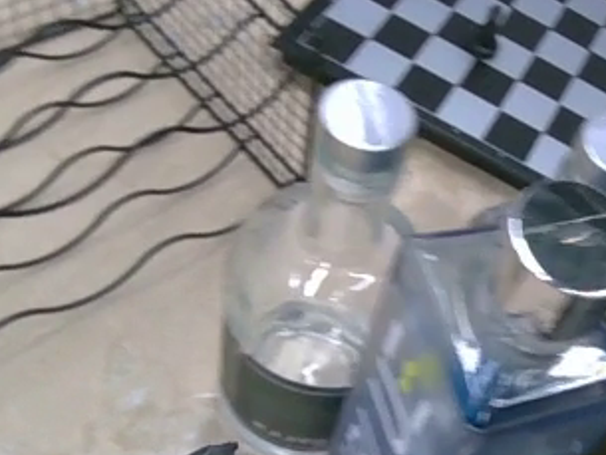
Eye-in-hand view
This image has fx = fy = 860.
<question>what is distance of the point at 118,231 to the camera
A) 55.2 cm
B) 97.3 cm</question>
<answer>A</answer>
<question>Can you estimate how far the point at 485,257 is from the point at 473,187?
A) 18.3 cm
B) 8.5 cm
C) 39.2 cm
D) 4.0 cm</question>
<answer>C</answer>
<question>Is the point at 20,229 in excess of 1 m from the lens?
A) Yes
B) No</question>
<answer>B</answer>
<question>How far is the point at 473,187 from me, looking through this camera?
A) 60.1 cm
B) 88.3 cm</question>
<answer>A</answer>
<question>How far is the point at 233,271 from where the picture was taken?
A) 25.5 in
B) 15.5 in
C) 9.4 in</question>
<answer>B</answer>
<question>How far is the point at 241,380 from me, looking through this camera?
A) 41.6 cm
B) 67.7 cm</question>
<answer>A</answer>
